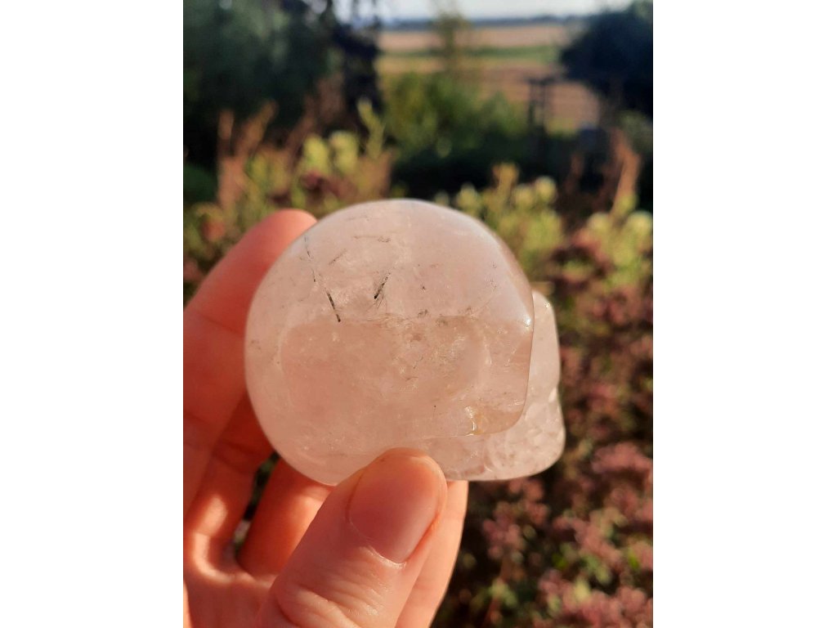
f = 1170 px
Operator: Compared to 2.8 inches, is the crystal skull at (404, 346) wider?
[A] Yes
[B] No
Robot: [B]
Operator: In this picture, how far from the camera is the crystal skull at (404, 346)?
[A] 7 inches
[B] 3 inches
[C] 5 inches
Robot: [A]
